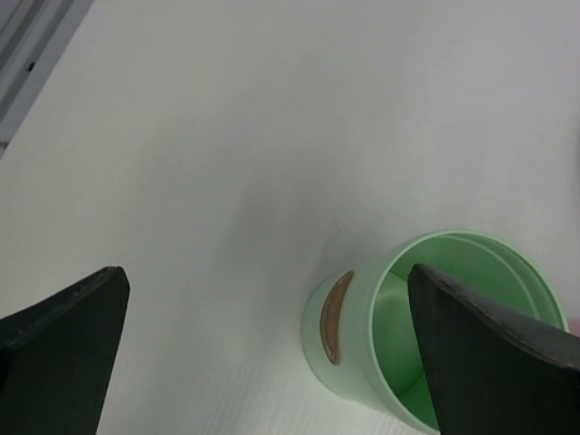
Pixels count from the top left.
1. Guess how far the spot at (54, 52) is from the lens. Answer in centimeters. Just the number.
40.5
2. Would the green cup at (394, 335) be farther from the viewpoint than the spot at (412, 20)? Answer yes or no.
no
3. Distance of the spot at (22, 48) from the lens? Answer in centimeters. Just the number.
41.5
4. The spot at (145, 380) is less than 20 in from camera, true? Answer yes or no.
yes
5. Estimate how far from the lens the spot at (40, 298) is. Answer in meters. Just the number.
0.351
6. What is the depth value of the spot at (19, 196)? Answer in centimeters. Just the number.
36.4
